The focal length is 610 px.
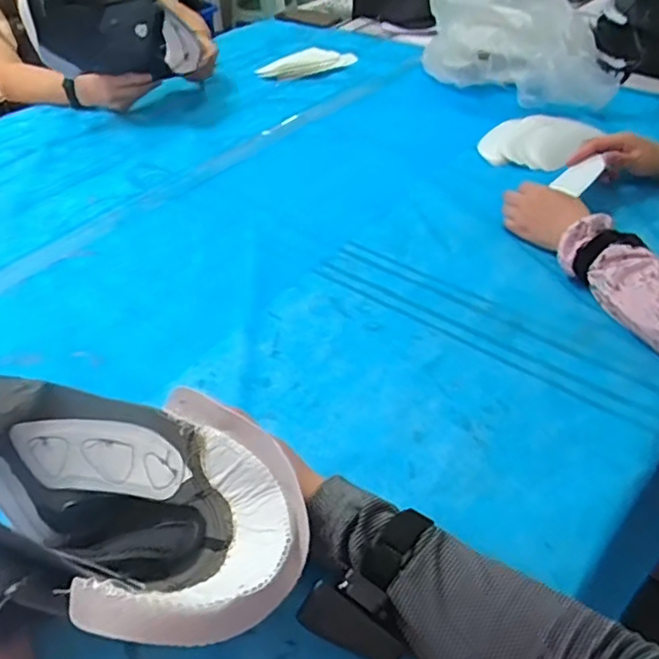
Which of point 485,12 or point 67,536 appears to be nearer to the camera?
point 67,536

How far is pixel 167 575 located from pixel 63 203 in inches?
26.79

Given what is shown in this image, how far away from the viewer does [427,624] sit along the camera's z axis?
398 millimetres

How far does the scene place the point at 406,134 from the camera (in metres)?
1.04

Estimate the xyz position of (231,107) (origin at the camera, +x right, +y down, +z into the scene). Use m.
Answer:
(-0.189, -0.426, 1.177)

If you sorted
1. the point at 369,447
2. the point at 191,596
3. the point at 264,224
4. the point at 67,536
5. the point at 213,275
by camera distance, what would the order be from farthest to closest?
the point at 264,224 > the point at 213,275 > the point at 369,447 > the point at 67,536 > the point at 191,596

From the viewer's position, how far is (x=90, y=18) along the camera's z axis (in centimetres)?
100.6

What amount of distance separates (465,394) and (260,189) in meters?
0.48

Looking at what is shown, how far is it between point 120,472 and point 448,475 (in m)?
0.28

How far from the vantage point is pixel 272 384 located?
0.63 metres

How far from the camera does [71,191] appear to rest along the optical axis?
36.47 inches

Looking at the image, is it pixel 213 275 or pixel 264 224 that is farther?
pixel 264 224

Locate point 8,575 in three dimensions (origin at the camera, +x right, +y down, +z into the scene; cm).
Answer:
(-18.5, 14.2, 34.9)

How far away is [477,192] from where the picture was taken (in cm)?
88.4

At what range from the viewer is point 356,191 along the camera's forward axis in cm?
91.1

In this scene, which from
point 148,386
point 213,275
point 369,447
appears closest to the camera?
point 369,447

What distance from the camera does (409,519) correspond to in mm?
453

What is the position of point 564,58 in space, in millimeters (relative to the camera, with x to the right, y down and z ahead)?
(399, -460, 1050)

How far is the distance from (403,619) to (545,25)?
101.9cm

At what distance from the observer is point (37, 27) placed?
1.00 metres

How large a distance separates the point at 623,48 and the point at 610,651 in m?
1.14

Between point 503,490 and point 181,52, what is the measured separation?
0.97 m

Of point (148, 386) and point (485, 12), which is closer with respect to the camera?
point (148, 386)
